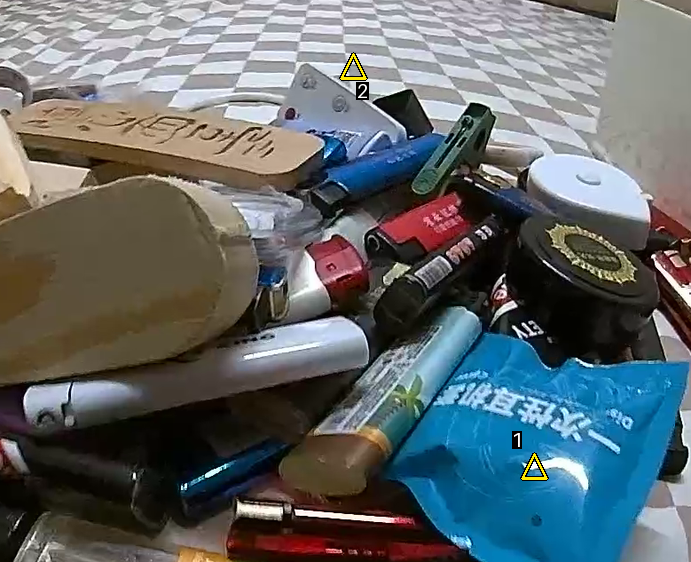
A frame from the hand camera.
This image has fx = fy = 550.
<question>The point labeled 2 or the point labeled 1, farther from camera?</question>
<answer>point labeled 2</answer>
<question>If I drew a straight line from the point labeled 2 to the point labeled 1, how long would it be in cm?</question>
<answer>38.5</answer>
